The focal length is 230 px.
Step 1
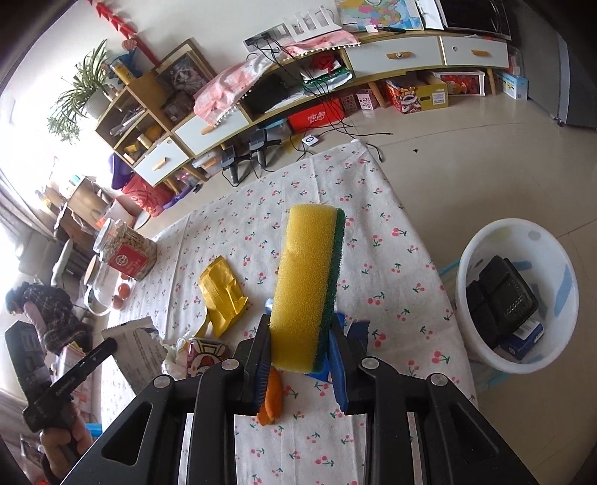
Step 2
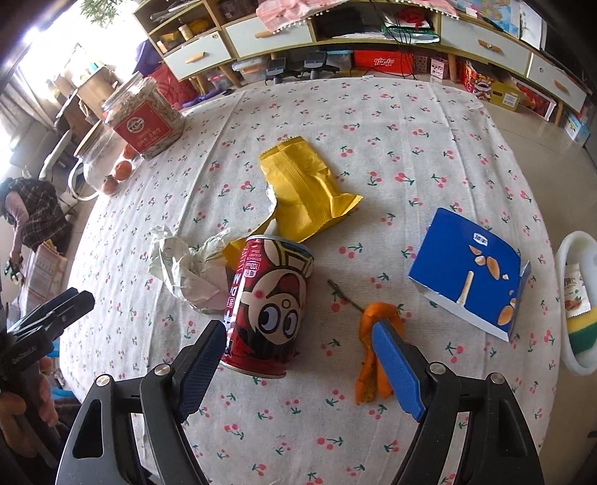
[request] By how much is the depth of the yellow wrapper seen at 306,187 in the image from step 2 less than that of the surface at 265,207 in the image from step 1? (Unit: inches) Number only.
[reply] 7.2
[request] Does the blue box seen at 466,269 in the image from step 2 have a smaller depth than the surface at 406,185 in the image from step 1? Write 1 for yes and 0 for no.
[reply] 1
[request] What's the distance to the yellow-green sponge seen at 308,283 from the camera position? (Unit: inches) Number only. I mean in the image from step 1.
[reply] 4.0
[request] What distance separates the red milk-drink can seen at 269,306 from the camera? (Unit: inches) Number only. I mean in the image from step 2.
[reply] 5.1
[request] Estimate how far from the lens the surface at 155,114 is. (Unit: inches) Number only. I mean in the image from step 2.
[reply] 9.8
